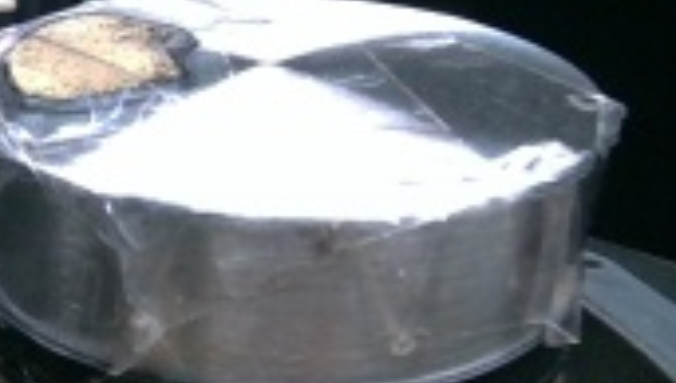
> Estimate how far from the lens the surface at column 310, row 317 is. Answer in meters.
About 0.061 m.
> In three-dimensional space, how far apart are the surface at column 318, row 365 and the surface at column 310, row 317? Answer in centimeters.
It's about 0.4 cm.
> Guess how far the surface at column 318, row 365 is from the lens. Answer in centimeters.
Looks like 6.2 cm.
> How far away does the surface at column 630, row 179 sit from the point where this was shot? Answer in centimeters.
Its depth is about 106.5 cm.
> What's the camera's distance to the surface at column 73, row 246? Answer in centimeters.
The depth is 6.1 cm.
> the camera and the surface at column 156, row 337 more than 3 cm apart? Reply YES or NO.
YES.
